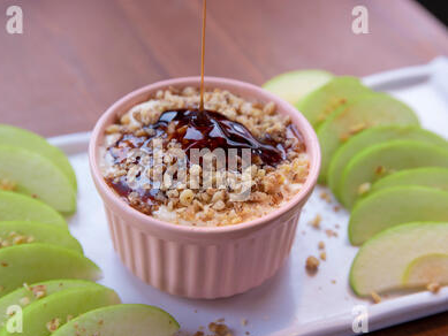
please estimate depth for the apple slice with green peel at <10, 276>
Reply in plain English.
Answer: 333 millimetres or so.
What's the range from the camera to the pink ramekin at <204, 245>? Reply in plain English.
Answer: The pink ramekin at <204, 245> sits about 323 millimetres away.
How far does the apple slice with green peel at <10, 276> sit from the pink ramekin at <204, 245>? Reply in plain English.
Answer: The distance is about 79 millimetres.
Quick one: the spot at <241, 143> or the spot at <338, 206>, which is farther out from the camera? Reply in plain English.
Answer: The spot at <338, 206> is the more distant one.
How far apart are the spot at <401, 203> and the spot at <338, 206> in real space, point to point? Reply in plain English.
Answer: My estimate is 38 millimetres.
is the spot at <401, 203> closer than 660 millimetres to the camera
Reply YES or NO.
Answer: YES
